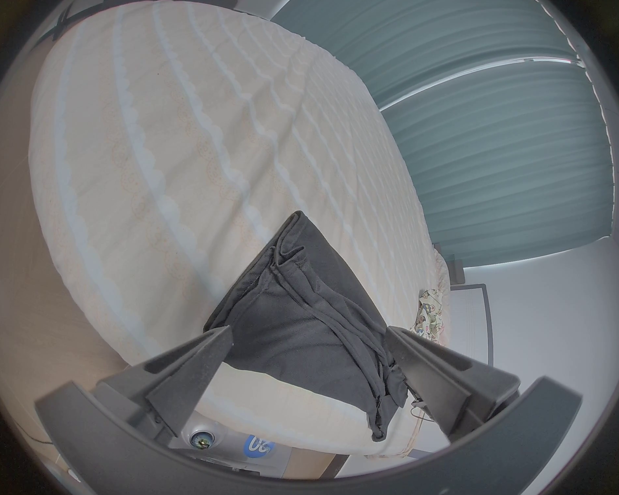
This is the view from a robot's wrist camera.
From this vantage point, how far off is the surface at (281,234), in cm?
19.6 centimetres.
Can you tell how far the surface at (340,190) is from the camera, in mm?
321 millimetres.
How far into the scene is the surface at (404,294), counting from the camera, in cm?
51.3 centimetres.
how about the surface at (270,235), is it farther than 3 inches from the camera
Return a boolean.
True
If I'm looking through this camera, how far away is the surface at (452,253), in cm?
161.1 centimetres.
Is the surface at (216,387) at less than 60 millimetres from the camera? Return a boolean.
False
